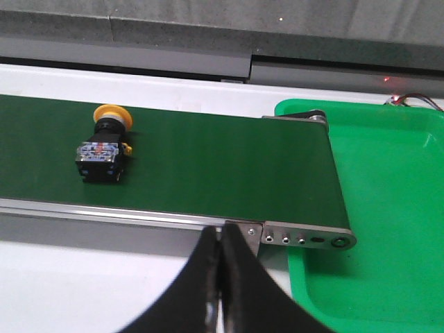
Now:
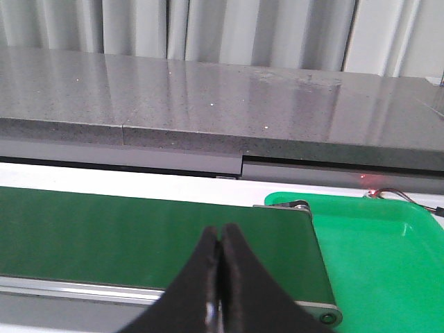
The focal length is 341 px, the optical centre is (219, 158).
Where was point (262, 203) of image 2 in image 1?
[272, 113]
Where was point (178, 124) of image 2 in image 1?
[176, 15]
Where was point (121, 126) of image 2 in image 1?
[108, 18]
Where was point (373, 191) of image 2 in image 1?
[397, 97]
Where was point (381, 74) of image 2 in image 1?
out of view
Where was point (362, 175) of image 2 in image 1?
[386, 78]
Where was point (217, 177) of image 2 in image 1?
[222, 80]
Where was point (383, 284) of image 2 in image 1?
[399, 200]
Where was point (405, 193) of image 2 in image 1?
[433, 100]
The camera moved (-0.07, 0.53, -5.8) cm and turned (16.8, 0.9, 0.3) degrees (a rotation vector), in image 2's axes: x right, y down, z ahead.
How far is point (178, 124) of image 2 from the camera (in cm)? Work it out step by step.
Same point in image 1: (176, 15)
Lens distortion: small
Corrected for the turn = (176, 15) rotated by (-16.8, -0.9, -0.3) degrees = (173, 123)
Disparity in x = 173 - 178 = -5 px, too small to triangulate
Depth by eye: about 63.7 cm
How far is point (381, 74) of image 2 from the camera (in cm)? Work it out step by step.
Same point in image 1: out of view, so can't triangulate
Depth by eye: about 114.6 cm
